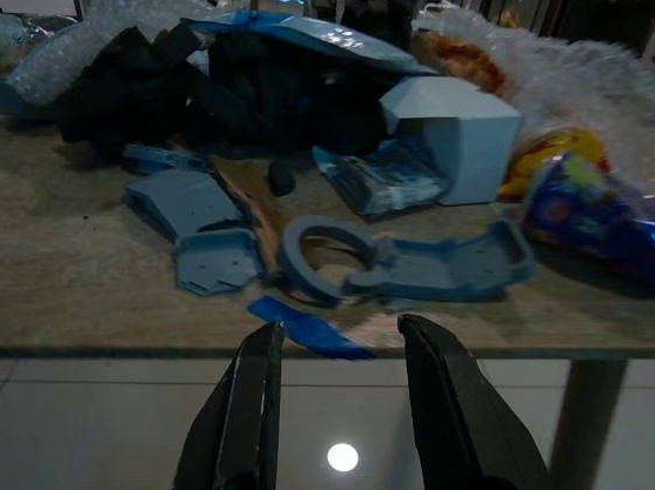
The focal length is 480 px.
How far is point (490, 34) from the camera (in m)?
0.510
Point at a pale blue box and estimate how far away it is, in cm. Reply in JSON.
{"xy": [449, 135], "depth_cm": 31.5}
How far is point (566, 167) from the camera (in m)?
0.288
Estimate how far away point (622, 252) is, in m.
0.263
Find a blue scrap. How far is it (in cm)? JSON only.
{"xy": [301, 326], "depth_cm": 23.0}
